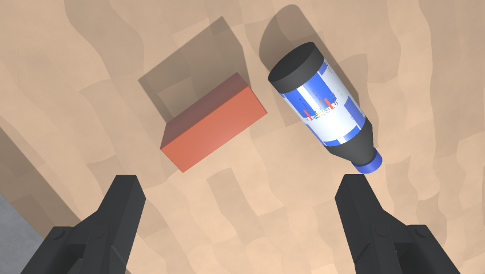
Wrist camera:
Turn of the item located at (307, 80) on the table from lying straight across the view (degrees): 49
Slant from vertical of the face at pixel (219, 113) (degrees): 90
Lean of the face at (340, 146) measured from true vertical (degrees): 53
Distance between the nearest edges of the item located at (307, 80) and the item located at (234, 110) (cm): 2
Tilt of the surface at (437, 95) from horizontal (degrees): 0
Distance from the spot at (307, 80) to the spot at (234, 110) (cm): 7
